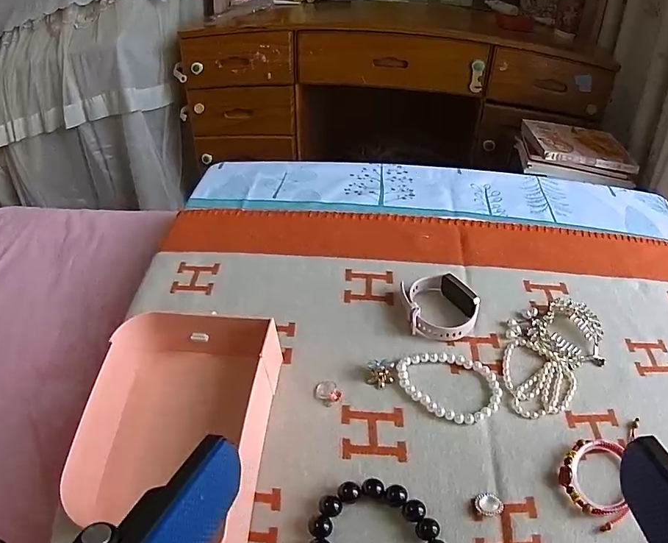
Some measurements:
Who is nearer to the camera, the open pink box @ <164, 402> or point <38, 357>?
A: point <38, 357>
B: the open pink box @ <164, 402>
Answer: B
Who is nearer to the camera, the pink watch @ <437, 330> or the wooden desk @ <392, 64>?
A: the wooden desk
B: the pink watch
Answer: B
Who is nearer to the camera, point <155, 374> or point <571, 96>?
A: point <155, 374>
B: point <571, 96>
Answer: A
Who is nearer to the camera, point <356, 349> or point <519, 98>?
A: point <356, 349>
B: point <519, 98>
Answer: A
